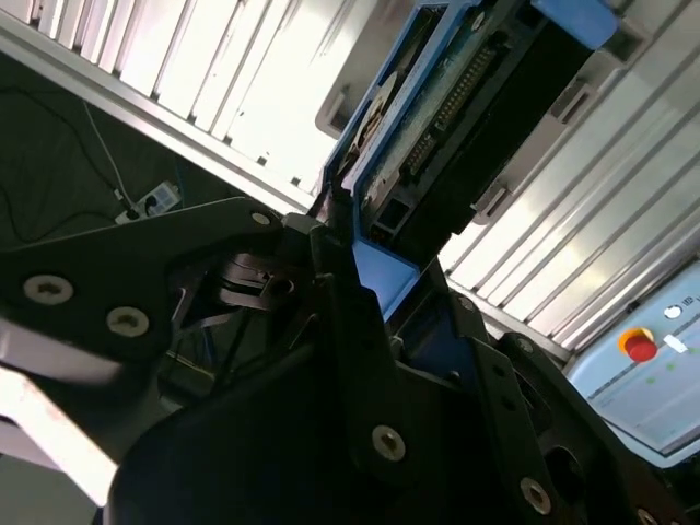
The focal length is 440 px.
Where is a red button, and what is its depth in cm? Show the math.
Pixel: (640, 347)
Opposite edges: (630, 337), (651, 359)
Size in pixels = √((651 − 630)² + (359 − 337)²) = 30 px
Actual size ≈ 3.1 cm
Distance = focal length × actual size / size in pixels = 440 × 3.1 / 30 = 45.5 cm
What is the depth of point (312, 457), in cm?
6.5
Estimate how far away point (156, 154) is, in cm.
131.1
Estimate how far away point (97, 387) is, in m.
0.062
